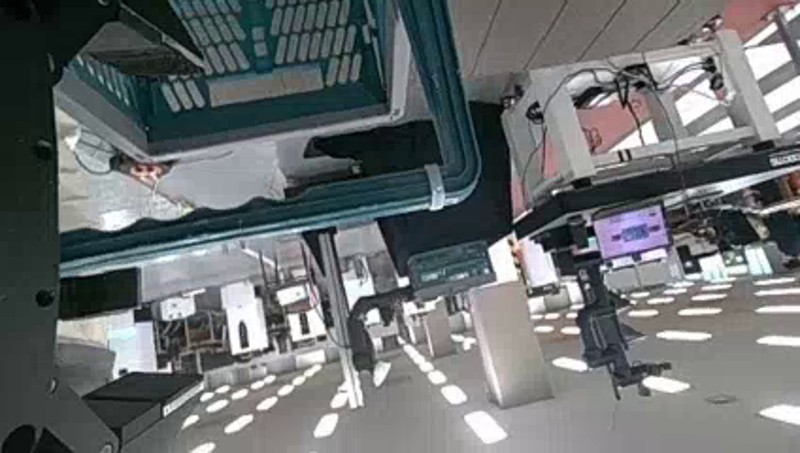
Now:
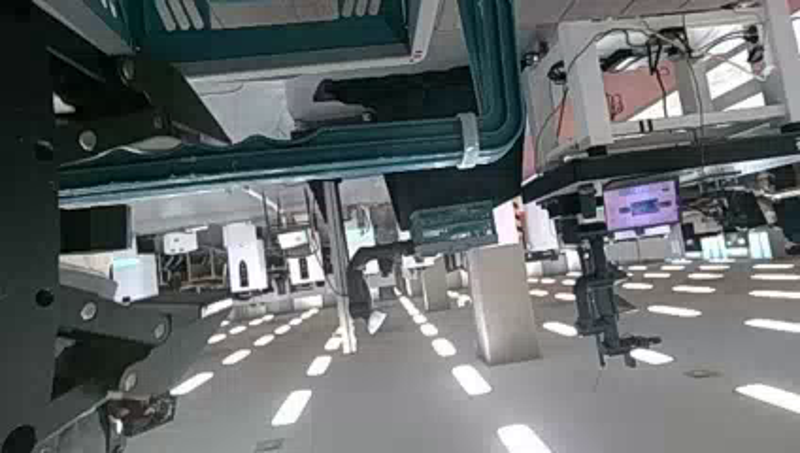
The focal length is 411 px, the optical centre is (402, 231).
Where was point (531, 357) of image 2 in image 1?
[544, 397]
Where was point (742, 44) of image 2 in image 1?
[702, 74]
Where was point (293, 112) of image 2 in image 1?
[285, 170]
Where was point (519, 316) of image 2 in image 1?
[527, 354]
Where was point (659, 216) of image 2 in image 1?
[650, 240]
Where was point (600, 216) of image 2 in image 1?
[594, 245]
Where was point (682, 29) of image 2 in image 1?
[644, 65]
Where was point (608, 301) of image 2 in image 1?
[614, 329]
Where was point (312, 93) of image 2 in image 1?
[302, 150]
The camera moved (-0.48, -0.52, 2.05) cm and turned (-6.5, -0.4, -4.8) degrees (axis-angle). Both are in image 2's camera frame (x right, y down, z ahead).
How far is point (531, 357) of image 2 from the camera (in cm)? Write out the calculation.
Match in image 1: (544, 397)
Lens distortion: small
Corrected for the turn = (544, 397) rotated by (6.5, 0.4, 4.8) degrees = (530, 356)
Shift in x = 530 - 531 = -1 px, too small to triangulate
Estimated depth ≈ 575.1 cm
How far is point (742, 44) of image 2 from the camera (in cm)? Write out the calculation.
Match in image 1: (702, 74)
Lens distortion: small
Corrected for the turn = (702, 74) rotated by (6.5, 0.4, 4.8) degrees = (736, 45)
Shift in x = 736 - 742 = -6 px, too small to triangulate
Estimated depth ≈ 190.9 cm
